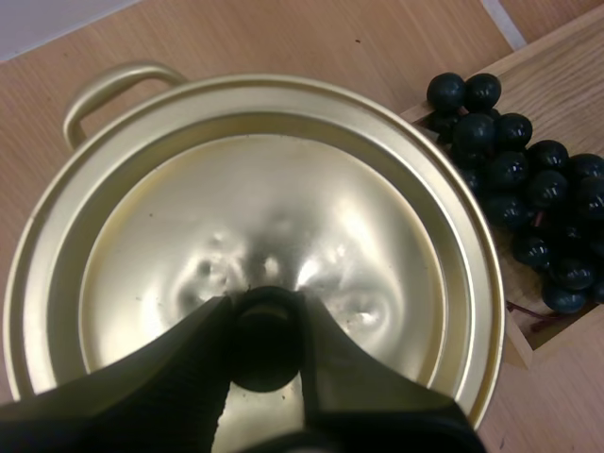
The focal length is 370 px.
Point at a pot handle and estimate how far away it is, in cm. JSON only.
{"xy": [114, 85], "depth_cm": 12.9}
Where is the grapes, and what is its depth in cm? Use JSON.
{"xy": [528, 198], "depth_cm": 18.8}
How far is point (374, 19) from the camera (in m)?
0.242
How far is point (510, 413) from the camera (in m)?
0.221
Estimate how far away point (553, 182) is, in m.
0.183
